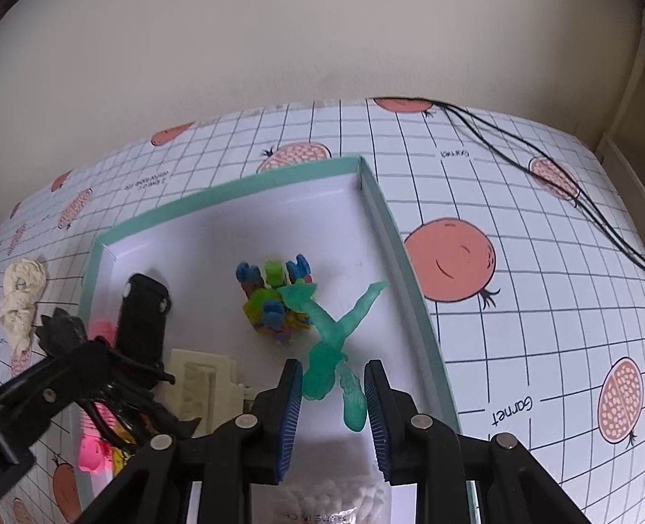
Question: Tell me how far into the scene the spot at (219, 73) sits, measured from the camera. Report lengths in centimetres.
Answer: Approx. 29.7 cm

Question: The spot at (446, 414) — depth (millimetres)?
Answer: Approx. 109 mm

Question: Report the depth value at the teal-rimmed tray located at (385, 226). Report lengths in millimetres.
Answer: Approx. 169 mm

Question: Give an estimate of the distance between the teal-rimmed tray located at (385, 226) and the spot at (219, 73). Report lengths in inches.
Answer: Approx. 12.3 in

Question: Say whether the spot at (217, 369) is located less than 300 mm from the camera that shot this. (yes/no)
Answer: Yes

